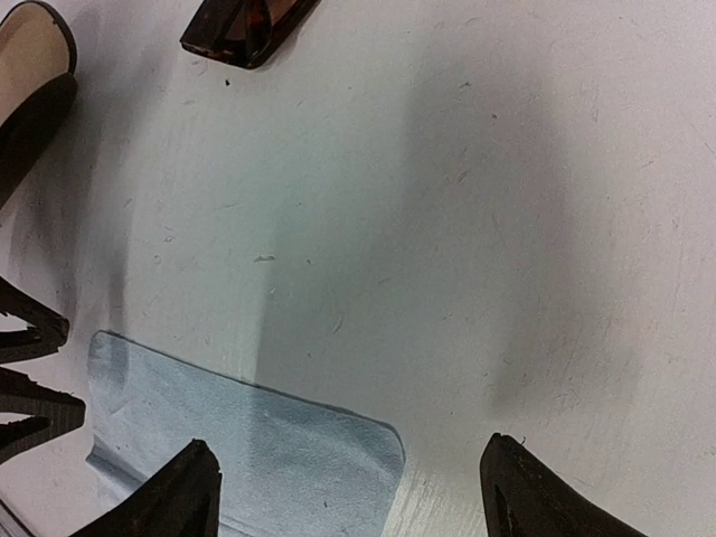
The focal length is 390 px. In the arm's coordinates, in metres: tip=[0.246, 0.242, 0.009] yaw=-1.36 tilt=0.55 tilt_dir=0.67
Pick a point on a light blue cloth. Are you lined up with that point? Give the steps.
Light blue cloth: pixel (314, 470)
Spot straight below the gripper: (368, 434)
Error right in the image ≈ -0.019 m
Error up in the image ≈ -0.016 m
Image right, in the arm's axes = (cos(yaw), sin(yaw)) = (cos(-1.36), sin(-1.36)) = (0.209, -0.978)
Image up, in the arm's axes = (-sin(yaw), cos(yaw)) = (0.978, 0.209)
Move = error right × image right + error up × image up = -0.019 × (0.209, -0.978) + (-0.016) × (0.978, 0.209) = (-0.020, 0.015) m
Goal = tip + move = (0.246, 0.242) + (-0.020, 0.015) = (0.226, 0.257) m
Length of the move = √((-0.020)² + 0.015²) = 0.025 m
Lined up (within 0.02 m)? 0.025 ≥ 0.02, so no
